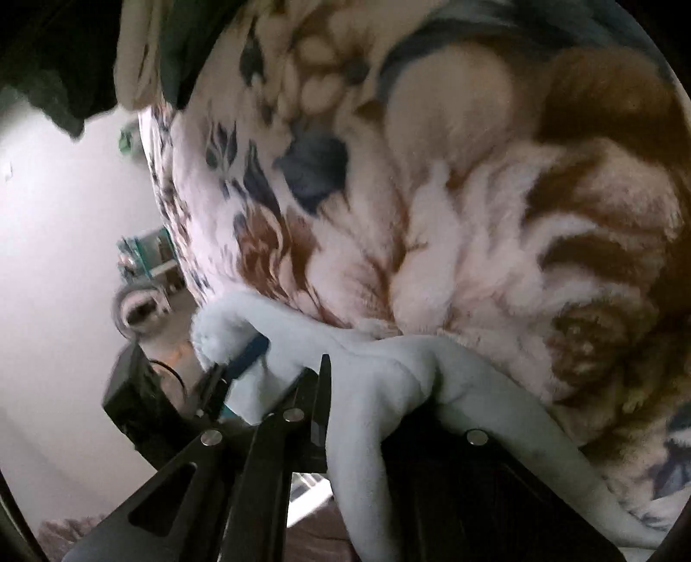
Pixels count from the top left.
How far from the camera would you say the surface at (433, 392) is?
(A) 0.65 m
(B) 0.32 m
(C) 0.08 m
(D) 0.16 m
Answer: C
Tell me how far it is between the surface at (473, 413) and the surface at (368, 434).
(A) 0.07 m
(B) 0.01 m
(C) 0.02 m
(D) 0.04 m
Answer: D
how far away is the surface at (395, 393) from the camera in this shot
(A) 0.04 m
(B) 0.08 m
Answer: B
Please report the distance between the lens and the surface at (505, 437).
(A) 0.04 m
(B) 0.01 m
(C) 0.02 m
(D) 0.06 m
Answer: D
Distance of the surface at (505, 437) relative to the surface at (395, 393)?
(A) 0.06 m
(B) 0.04 m
Answer: B
Range to the surface at (404, 408)?
(A) 0.04 m
(B) 0.08 m
Answer: B
